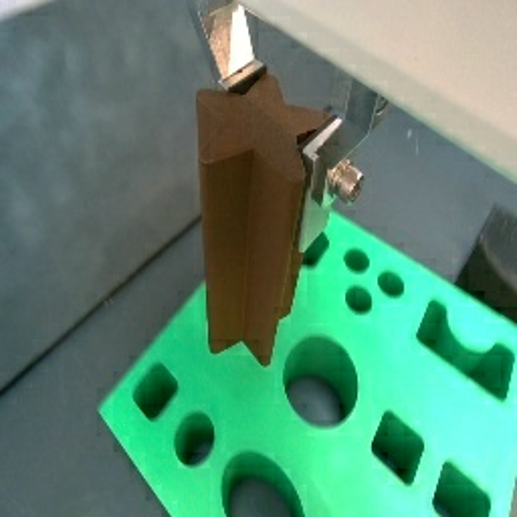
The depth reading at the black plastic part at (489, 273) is 0.259 m.
